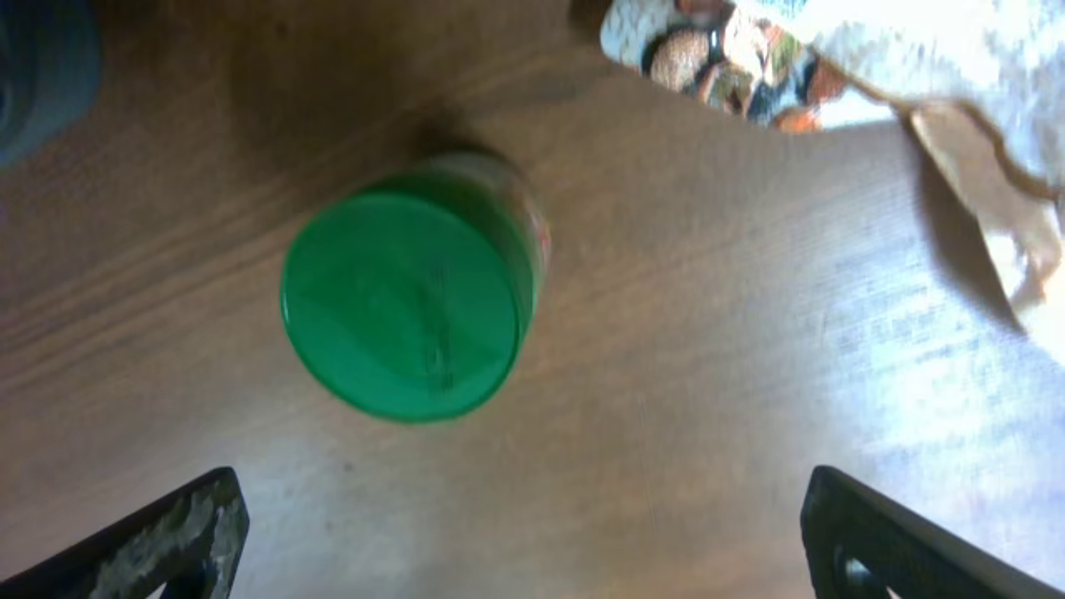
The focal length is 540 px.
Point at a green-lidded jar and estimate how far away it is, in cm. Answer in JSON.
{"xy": [416, 265], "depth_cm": 13.4}
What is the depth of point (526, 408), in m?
0.24
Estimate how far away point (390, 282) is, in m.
0.14
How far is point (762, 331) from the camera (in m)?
0.22
